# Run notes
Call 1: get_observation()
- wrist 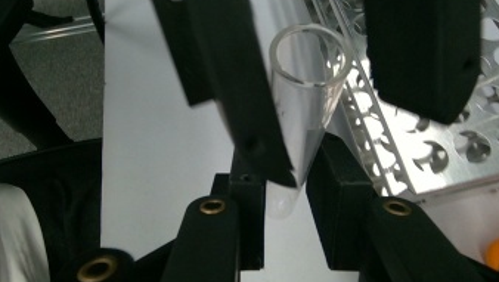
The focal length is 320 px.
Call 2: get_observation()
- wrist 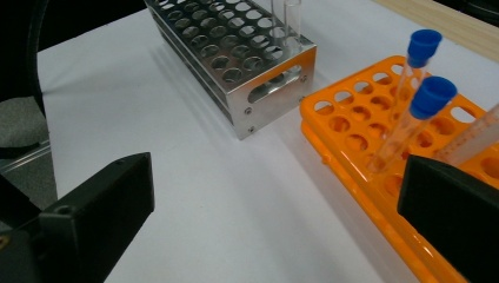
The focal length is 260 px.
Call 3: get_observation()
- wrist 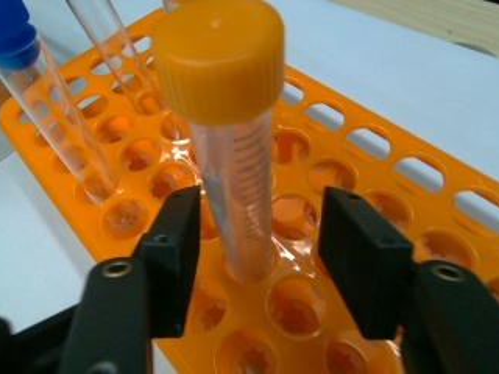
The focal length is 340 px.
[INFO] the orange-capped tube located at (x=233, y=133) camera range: 0.06 m
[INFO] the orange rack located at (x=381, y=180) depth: 0.13 m
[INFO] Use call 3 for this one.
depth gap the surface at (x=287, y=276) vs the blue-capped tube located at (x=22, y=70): 0.03 m
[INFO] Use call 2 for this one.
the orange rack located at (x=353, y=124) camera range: 0.22 m
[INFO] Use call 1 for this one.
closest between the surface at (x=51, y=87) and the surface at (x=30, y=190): the surface at (x=30, y=190)
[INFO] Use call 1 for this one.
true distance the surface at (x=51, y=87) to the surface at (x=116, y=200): 1.06 m
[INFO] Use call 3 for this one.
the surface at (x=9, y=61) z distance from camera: 0.08 m
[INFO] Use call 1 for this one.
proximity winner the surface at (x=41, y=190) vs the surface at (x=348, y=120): the surface at (x=348, y=120)
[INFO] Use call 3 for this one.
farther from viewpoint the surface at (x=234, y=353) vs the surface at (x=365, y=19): the surface at (x=365, y=19)
